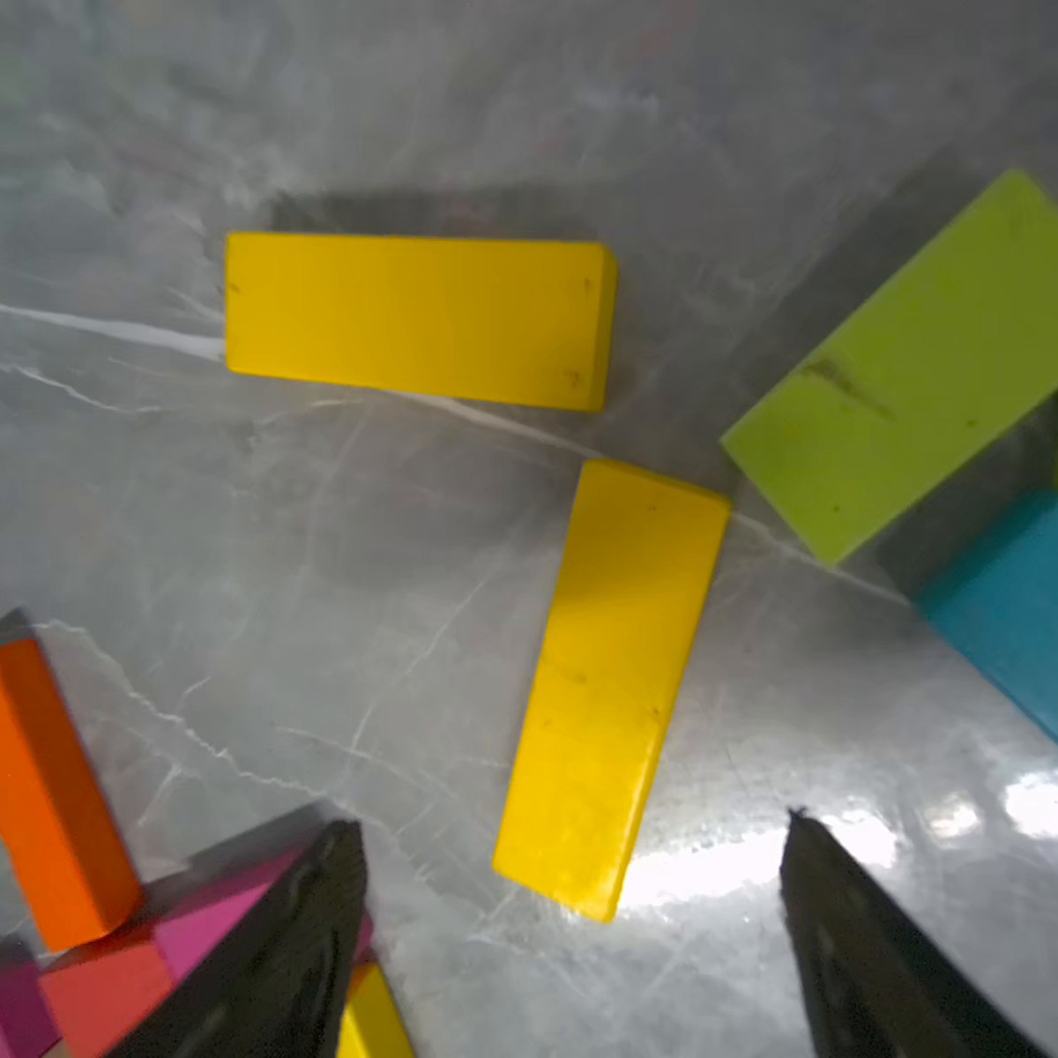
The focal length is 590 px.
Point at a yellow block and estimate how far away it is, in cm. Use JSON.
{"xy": [644, 534], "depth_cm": 11.8}
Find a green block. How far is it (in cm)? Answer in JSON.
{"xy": [1009, 302], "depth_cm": 9.7}
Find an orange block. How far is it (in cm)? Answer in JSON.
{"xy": [3, 703], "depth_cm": 18.2}
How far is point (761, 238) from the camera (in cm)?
11.8
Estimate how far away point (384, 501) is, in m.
0.151
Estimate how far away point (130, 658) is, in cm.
18.5
